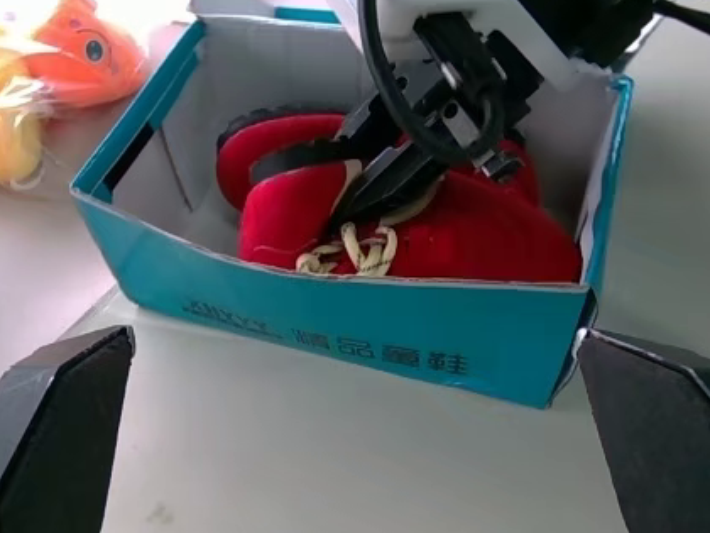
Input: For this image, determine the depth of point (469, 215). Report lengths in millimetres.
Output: 281
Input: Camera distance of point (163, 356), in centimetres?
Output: 31.7
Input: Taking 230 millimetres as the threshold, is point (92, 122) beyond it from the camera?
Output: yes
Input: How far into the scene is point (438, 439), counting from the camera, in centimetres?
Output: 28.2
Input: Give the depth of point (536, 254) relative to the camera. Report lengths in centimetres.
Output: 27.9
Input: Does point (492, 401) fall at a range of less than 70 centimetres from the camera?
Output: yes
